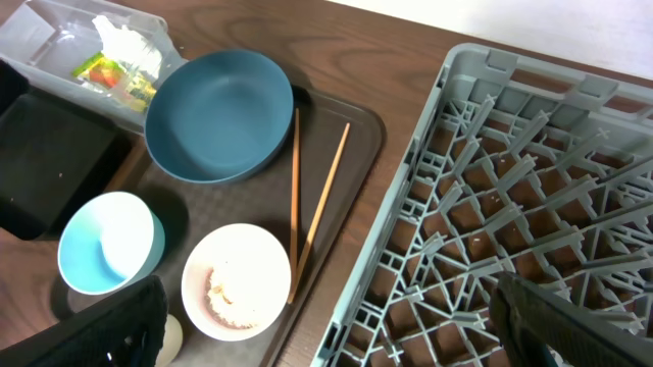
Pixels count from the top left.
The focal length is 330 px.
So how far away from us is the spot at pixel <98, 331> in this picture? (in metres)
0.067
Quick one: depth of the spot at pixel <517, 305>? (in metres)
0.084
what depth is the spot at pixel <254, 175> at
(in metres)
0.444
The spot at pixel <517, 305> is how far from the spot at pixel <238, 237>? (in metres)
0.331
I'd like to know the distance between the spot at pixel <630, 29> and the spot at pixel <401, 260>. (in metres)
0.382
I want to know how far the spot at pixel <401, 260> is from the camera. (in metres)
0.371
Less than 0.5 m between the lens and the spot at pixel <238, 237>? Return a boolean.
true
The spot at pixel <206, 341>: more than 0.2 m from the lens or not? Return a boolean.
true
